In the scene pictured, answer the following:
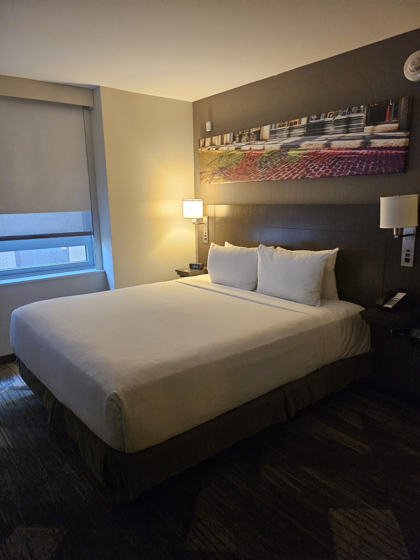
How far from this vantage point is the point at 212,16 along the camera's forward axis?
7.34 ft

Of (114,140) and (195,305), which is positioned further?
(114,140)

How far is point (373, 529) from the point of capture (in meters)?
1.69

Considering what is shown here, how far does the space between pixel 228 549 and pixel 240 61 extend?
10.6 feet

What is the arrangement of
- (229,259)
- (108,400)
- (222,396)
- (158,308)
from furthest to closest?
1. (229,259)
2. (158,308)
3. (222,396)
4. (108,400)

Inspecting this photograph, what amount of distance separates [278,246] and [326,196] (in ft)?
2.02

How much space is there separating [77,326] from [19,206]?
5.91 ft

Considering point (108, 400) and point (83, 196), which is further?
point (83, 196)

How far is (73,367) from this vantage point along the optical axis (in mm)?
1978

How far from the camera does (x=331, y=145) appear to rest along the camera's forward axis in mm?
3045

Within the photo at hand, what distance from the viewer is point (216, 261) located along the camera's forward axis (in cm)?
365

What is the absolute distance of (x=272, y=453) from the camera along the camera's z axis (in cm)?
220

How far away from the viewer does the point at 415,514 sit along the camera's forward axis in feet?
5.82

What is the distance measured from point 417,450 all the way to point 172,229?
319 cm

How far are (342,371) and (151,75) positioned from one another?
115 inches

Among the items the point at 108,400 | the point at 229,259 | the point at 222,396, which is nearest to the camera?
the point at 108,400

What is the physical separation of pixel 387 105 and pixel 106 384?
259 cm

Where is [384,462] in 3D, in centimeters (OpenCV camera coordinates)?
(98, 102, 212)

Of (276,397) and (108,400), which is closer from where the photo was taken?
(108,400)

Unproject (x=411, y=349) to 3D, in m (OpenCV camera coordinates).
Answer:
(1.46, 0.50, 2.74)

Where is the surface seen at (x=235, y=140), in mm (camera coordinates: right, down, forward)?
(259, -1434, 3881)

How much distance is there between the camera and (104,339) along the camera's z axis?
7.25 feet

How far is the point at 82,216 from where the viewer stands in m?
4.05
